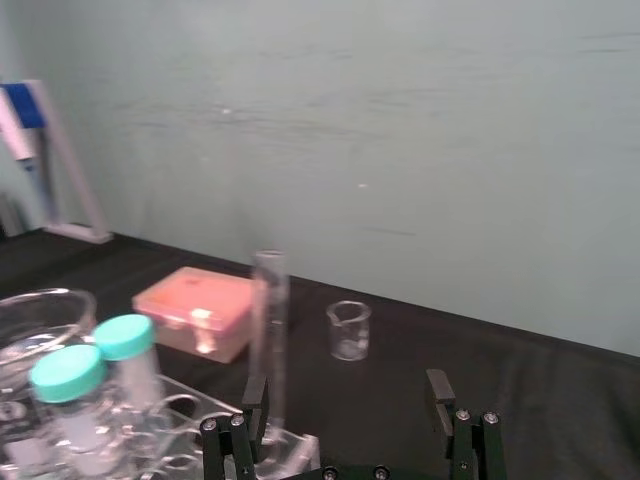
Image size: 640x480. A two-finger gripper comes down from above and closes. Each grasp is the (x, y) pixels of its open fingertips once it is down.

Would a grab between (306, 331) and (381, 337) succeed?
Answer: No

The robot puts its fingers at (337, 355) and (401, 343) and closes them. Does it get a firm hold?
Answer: No

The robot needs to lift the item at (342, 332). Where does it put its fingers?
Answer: [[320, 334], [378, 334]]

